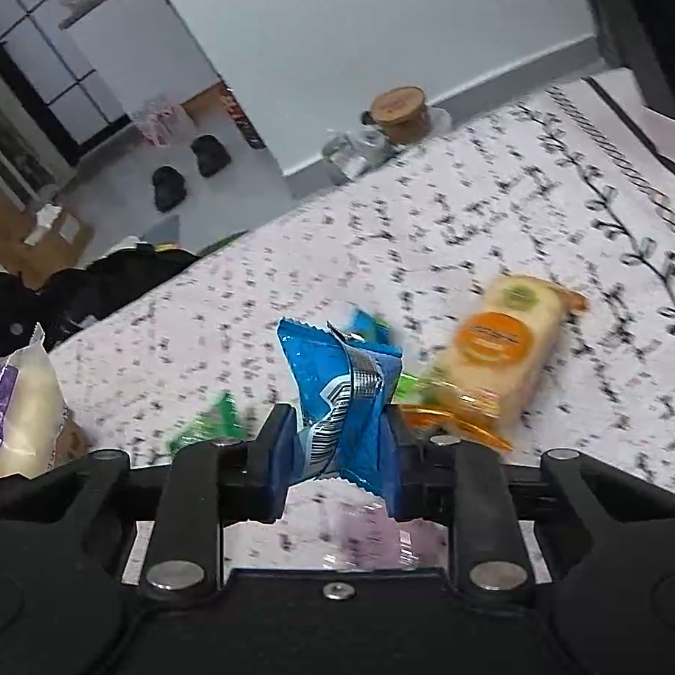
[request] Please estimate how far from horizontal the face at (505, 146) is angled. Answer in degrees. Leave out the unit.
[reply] 0
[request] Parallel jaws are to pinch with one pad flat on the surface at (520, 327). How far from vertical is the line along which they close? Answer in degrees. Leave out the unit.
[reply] 28
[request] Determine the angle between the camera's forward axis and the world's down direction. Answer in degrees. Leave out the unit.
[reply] 48
